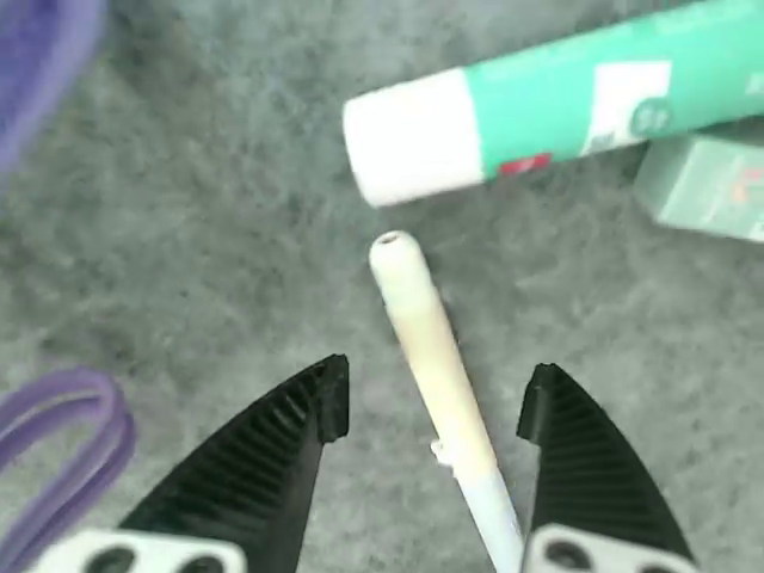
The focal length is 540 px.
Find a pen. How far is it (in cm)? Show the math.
Pixel: (436, 346)
Edge pixels: (428, 411), (474, 395)
Size in pixels = √((474 - 428)² + (411 - 395)²) = 49 px
Real size ≈ 1.2 cm
Depth = focal length · real size / size in pixels = 540 · 1.2 / 49 = 13.2 cm
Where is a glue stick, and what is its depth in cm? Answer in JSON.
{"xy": [537, 114], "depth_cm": 8.6}
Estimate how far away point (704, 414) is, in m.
0.140
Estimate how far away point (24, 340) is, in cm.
13.9
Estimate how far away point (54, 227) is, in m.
0.122
